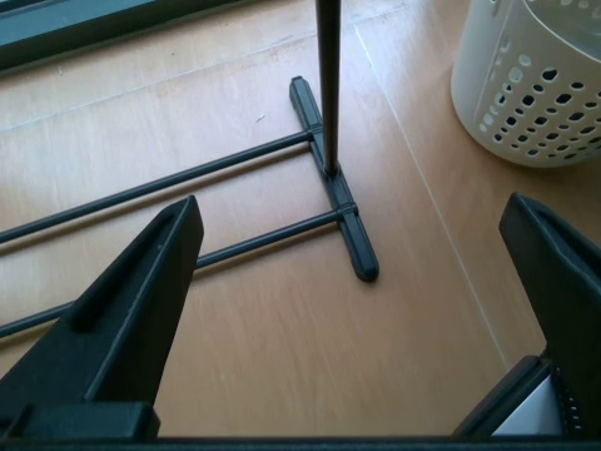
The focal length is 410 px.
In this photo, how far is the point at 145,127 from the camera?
0.83 meters

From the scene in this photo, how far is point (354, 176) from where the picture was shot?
76.1cm

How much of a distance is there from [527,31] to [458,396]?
537 millimetres

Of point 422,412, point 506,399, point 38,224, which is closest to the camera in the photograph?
point 506,399

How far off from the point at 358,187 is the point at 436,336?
0.969 feet

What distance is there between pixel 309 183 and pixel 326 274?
0.571 ft

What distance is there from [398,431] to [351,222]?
34.0 centimetres

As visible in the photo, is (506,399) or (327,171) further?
(327,171)

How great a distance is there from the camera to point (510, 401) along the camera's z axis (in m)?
0.41

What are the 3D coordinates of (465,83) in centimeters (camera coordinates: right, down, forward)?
(28.4, -24.6, 68.6)

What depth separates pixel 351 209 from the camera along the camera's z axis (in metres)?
0.70

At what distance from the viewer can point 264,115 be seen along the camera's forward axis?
812 millimetres

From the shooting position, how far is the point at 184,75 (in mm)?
855

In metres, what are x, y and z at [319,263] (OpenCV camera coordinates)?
(0.035, 0.067, 0.721)

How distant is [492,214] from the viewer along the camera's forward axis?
72.4 centimetres

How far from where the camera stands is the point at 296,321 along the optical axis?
69.7 centimetres

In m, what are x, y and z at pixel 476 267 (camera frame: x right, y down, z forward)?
(0.308, 0.073, 0.698)

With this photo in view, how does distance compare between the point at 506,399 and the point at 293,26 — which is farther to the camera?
the point at 293,26

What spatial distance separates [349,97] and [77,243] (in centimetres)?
58.5

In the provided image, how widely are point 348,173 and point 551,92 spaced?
1.163 feet

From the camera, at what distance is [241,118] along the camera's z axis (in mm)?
815

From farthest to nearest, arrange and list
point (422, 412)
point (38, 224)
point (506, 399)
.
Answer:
point (38, 224) → point (422, 412) → point (506, 399)

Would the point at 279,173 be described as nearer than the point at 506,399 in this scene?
No
